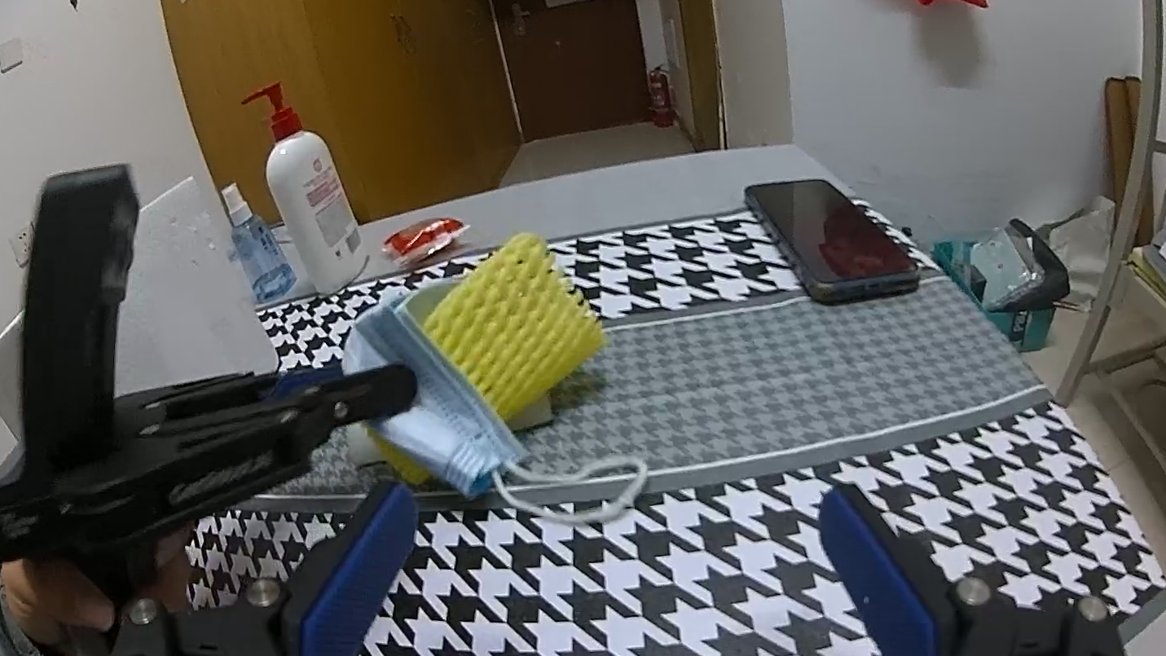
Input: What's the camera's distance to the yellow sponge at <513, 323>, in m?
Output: 0.215m.
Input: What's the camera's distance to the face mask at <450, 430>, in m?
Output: 0.196m.
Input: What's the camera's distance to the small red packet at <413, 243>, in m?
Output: 0.389m.
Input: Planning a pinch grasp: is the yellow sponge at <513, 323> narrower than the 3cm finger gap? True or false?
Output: False.
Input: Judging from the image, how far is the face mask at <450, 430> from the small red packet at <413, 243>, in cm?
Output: 24.9cm.
